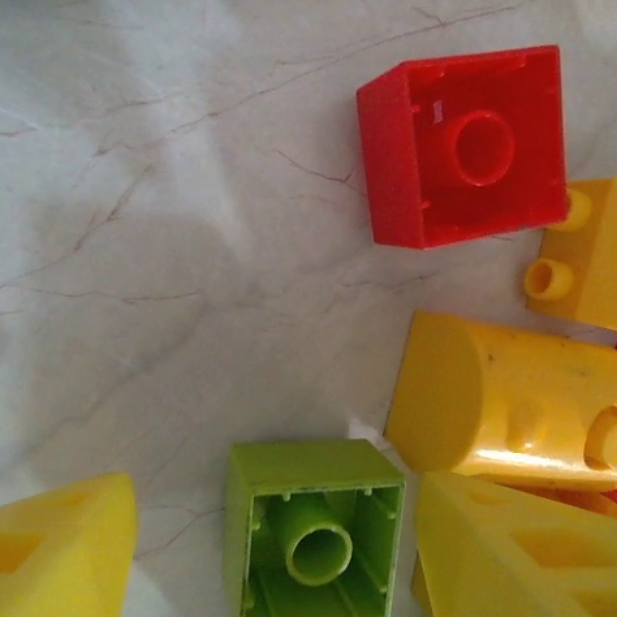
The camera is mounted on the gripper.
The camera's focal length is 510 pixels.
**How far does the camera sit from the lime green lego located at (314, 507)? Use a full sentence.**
From where the picture was taken, the lime green lego located at (314, 507) is about 3.9 inches away.

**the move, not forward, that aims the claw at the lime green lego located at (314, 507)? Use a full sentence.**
Lining up the fingers on the lime green lego located at (314, 507) means moving them 0.3 inches to the right and 0.2 inches down.

